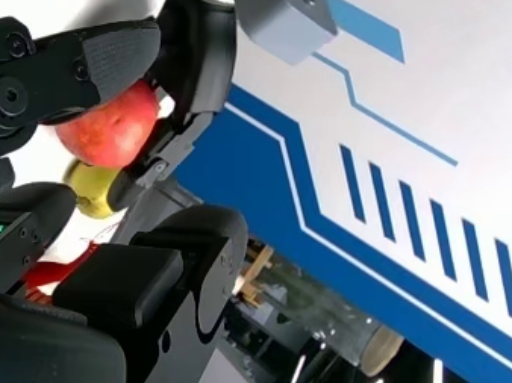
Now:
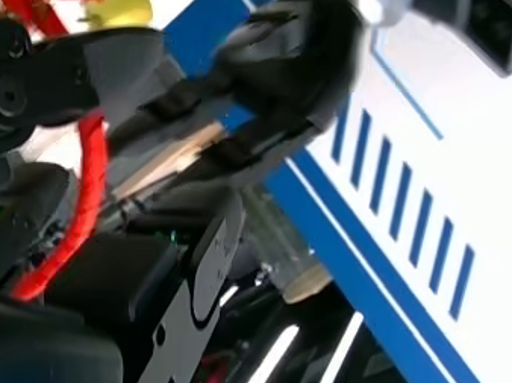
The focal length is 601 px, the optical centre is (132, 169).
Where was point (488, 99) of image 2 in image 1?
[488, 113]
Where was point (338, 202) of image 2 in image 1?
[378, 258]
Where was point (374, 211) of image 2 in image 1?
[421, 257]
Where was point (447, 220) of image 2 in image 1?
[498, 242]
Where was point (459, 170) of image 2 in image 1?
[489, 190]
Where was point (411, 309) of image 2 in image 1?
[501, 344]
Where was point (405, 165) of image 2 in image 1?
[432, 203]
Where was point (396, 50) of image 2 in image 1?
[377, 97]
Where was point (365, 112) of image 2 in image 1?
[372, 165]
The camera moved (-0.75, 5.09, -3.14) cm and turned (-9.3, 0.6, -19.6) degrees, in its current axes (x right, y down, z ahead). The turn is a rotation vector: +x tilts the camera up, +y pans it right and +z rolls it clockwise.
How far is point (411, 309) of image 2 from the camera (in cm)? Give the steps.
Same point in image 1: (501, 344)
Lens distortion: too large to triangulate
Estimated depth ~ 87.3 cm
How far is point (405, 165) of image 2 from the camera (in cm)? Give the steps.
Same point in image 1: (432, 203)
Lens distortion: small
With the camera's turn undone = (432, 203) rotated by (9.3, -0.6, 19.6) degrees = (410, 204)
Parallax in y = 204 - 165 = 39 px
Pixels from centre = 204 - 169 = 35 px
Depth = (focal length * move down - pixels from centre * move ahead) / parallax = (601 * 5.09 - 35 * (-3.14)) / 39 = (3059.09 - (-109.9)) / 39 = 3168.99 / 39 = 81.3 cm
